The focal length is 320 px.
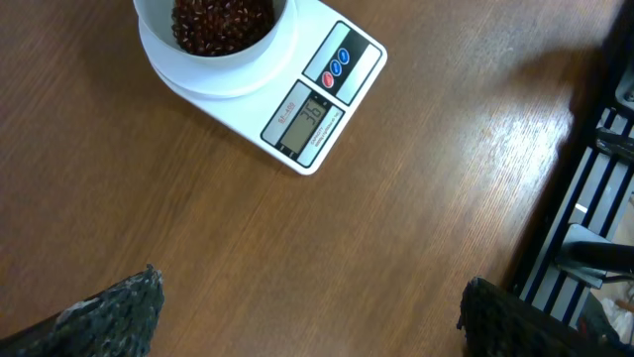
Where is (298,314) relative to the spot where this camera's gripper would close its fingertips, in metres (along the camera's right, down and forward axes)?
(-0.017, 0.096, 0.212)

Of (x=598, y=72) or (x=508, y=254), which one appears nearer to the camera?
(x=508, y=254)

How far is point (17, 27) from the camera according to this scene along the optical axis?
321mm

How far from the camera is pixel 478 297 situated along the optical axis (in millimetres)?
91

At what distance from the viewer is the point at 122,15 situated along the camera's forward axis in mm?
328

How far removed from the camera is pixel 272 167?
0.320 metres

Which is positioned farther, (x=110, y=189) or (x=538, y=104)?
(x=538, y=104)

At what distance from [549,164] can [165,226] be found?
1.305 ft

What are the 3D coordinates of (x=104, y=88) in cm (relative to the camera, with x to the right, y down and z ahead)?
(-21.3, -9.0, 31.9)

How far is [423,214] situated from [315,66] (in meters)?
0.181

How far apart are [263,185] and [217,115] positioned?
7.9cm

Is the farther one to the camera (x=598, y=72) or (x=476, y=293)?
(x=598, y=72)

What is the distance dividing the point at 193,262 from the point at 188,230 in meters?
0.031

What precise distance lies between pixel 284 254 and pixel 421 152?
0.172 meters

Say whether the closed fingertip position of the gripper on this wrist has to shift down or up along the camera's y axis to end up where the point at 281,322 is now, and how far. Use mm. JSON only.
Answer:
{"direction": "down", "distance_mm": 103}

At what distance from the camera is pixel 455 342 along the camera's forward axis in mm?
314

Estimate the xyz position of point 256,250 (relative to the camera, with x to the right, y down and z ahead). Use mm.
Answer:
(-59, 69, 311)

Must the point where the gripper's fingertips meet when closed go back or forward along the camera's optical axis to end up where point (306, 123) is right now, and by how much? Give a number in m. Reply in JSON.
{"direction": "forward", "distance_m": 0.213}

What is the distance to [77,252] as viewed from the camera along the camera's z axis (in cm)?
30.1

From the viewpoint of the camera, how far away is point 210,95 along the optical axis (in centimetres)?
28.8

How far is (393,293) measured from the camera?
0.315 m

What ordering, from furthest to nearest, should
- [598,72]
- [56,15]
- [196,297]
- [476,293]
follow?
1. [598,72]
2. [56,15]
3. [196,297]
4. [476,293]

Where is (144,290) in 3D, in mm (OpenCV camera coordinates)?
(-46, 29, 85)

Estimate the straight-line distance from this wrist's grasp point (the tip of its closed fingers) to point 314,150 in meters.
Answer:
0.222

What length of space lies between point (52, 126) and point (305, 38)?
262 mm

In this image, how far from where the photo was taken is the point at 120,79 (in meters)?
0.321

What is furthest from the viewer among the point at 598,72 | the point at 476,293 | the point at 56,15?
the point at 598,72
